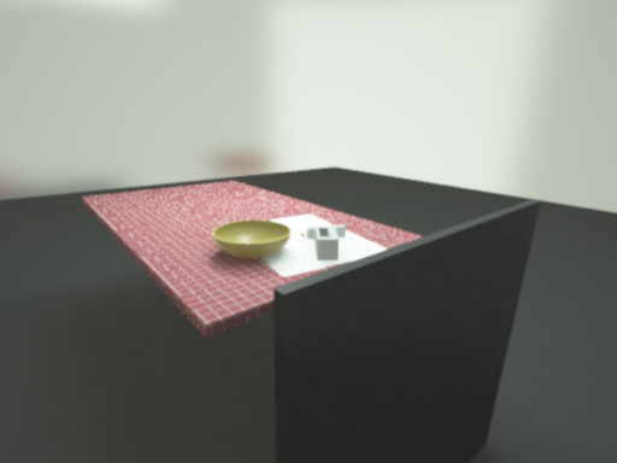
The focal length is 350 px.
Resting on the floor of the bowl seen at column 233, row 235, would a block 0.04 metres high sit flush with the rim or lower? yes
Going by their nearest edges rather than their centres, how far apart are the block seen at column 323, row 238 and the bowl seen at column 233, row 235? 0.07 metres
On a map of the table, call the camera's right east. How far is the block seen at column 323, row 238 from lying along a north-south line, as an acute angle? 3 degrees
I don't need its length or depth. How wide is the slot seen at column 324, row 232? 0.03 metres
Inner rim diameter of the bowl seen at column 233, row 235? 0.20 metres
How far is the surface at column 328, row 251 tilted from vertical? 0 degrees
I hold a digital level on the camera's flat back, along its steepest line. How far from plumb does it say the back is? 18 degrees
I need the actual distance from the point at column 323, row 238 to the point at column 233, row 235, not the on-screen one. 0.28 metres
